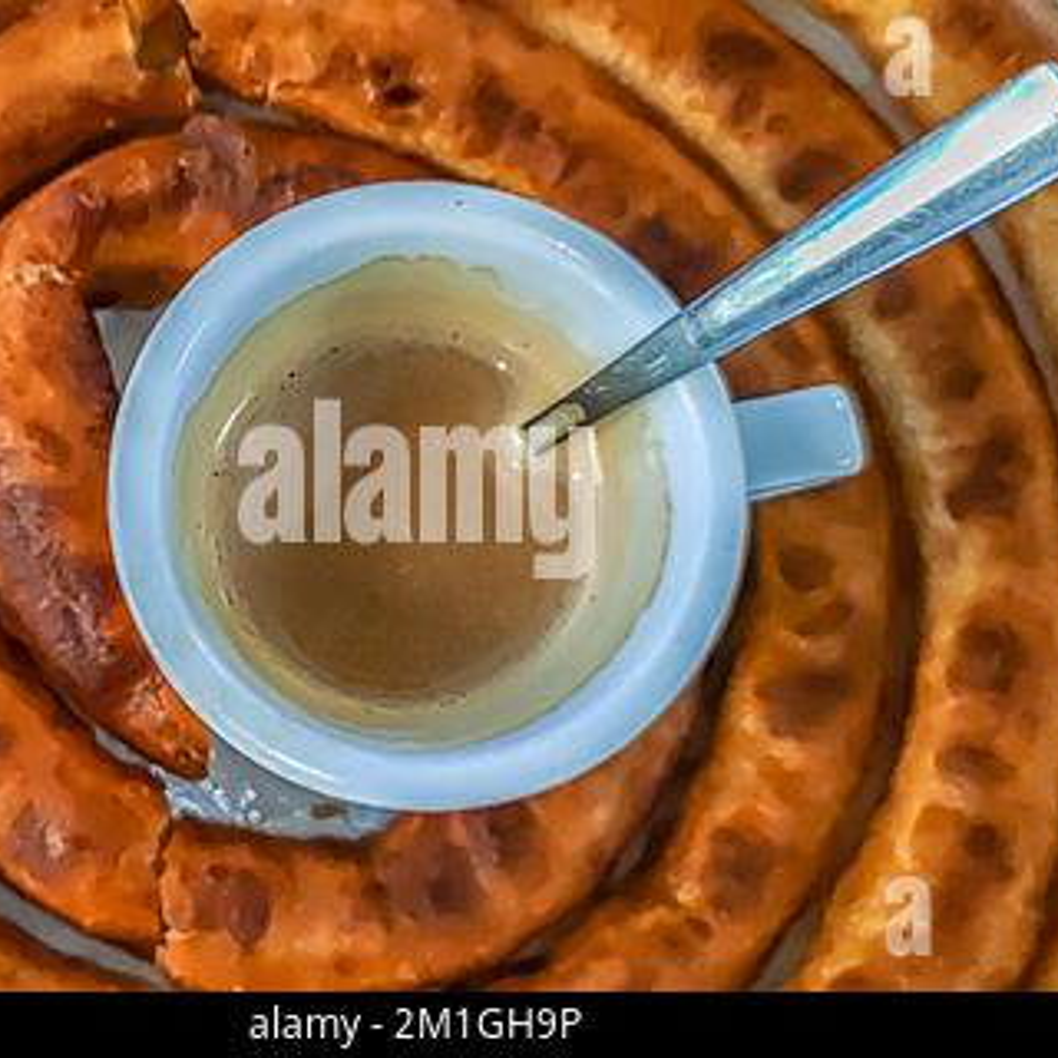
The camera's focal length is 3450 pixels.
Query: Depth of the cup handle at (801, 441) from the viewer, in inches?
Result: 16.9 in
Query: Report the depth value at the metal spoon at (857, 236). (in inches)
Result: 15.9 in
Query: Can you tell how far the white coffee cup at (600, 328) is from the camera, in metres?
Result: 0.446 m
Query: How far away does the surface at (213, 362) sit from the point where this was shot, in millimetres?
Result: 442 mm
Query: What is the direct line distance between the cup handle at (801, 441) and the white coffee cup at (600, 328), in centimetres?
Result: 3.3 cm
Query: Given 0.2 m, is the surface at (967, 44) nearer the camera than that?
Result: no
